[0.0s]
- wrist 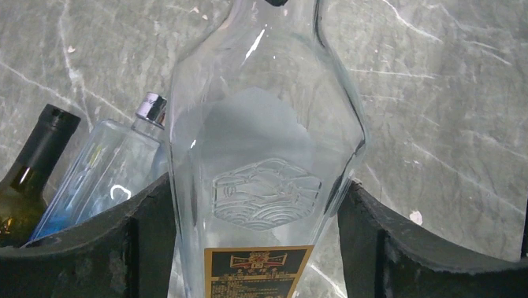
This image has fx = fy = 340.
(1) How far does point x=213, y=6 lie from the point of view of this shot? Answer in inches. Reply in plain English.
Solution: Point x=213, y=6 sits about 13.6 inches away.
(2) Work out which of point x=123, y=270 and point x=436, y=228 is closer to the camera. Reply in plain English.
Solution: That's point x=123, y=270.
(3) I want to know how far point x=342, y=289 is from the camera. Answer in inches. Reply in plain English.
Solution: I'd estimate 10.1 inches.
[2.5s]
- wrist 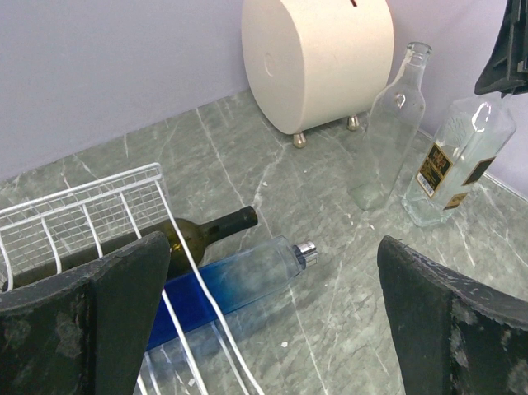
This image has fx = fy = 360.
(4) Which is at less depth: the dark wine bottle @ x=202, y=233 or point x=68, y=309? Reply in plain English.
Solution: The nearer one is point x=68, y=309.
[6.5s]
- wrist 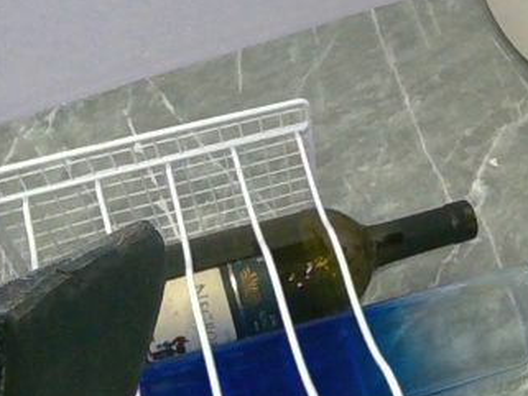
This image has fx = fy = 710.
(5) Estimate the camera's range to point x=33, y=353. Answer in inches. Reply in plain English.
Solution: Its depth is about 4.1 inches.
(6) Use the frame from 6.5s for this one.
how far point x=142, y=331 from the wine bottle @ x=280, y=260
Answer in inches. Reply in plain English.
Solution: Approximately 12.0 inches.
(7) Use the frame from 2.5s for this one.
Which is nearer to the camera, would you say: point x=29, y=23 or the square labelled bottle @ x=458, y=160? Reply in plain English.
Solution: Going with the square labelled bottle @ x=458, y=160.
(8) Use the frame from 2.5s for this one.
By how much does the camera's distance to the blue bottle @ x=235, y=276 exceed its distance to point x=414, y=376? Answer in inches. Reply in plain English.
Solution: Roughly 11.8 inches farther from the camera.
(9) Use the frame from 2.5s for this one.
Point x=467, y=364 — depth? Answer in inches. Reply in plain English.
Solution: 2.9 inches or so.
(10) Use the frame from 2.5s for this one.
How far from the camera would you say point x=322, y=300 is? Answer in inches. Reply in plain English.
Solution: Roughly 18.2 inches from the viewpoint.
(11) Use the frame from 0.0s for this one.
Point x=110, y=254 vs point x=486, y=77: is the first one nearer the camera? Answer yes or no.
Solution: yes
